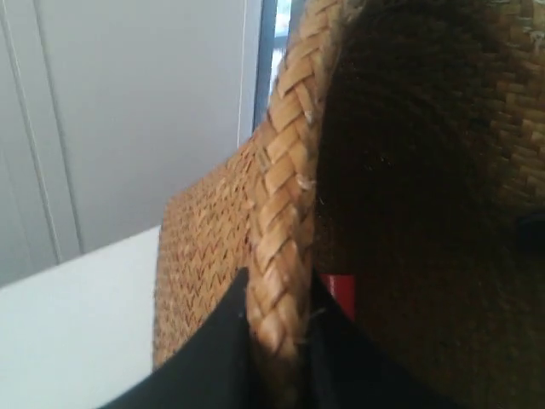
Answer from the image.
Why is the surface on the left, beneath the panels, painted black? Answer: It isn't black; it's white.
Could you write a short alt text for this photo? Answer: Close-up of a woven basket with a braided rim on a white surface.
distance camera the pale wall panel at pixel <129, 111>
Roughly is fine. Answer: Approximately 100 cm.
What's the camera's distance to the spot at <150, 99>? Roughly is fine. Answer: Approximately 104 cm.
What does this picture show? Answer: A tan woven basket with a thick braided edge is seen very close up, with something red inside its shadowy interior and pale panels behind it.
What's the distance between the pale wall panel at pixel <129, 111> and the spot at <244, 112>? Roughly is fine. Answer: Approximately 42 cm.
